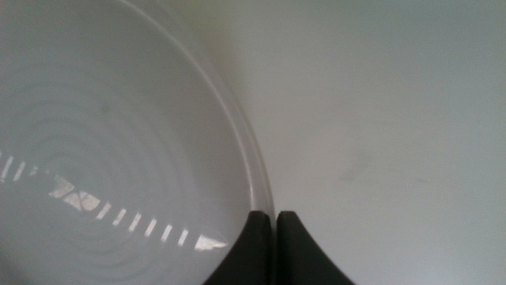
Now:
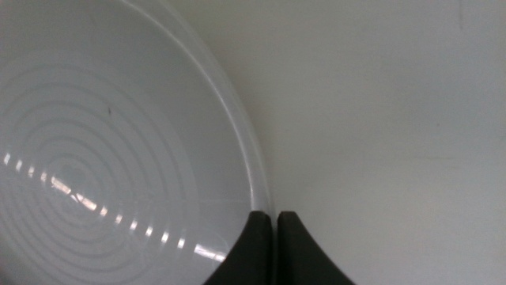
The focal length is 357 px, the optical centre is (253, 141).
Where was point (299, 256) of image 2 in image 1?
on the gripper
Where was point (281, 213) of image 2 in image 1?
on the gripper
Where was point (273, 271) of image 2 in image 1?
on the gripper
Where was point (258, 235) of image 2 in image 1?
on the gripper
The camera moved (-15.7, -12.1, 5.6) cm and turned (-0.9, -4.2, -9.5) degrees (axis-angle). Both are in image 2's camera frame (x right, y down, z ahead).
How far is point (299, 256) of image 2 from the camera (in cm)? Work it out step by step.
In image 1: it moves with the camera, so can't triangulate
Estimated depth ~ 8.7 cm
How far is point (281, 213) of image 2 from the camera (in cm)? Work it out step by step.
In image 1: it moves with the camera, so can't triangulate
Estimated depth ~ 11.5 cm
